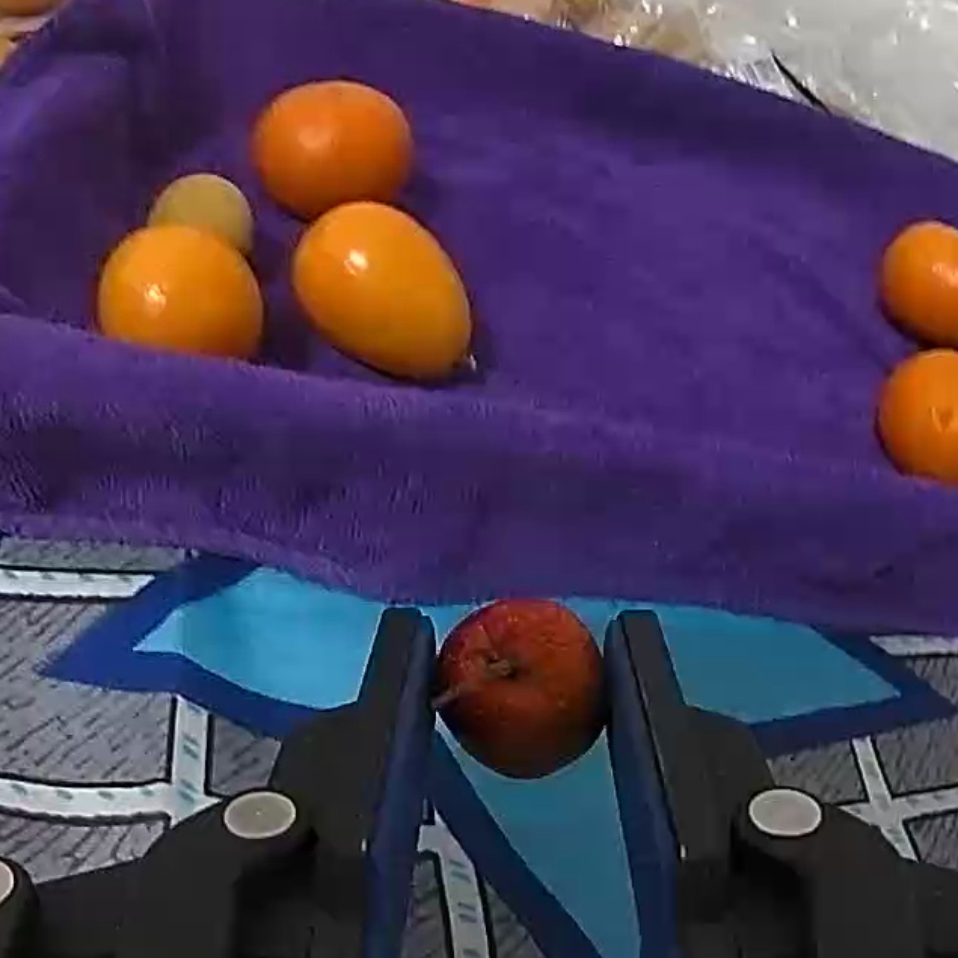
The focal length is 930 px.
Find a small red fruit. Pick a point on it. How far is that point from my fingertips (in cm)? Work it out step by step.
Where the fingertips would meet: at (514, 643), depth ≈ 13.1 cm
Small red fruit: at (521, 684), depth ≈ 10.4 cm
Forward = object depth − fingertip depth = 10.4 − 13.1 = -2.7 cm
Right of the fingertips ≈ 0.1 cm
Down from the fingertips ≈ -0.2 cm
Straight-line distance = √(forward² + right² + down²) = √((-2.7)² + 0.1² + (-0.2)²) = 2.7 cm
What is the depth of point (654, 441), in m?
0.158
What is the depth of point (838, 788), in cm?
16.0
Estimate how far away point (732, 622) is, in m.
0.183
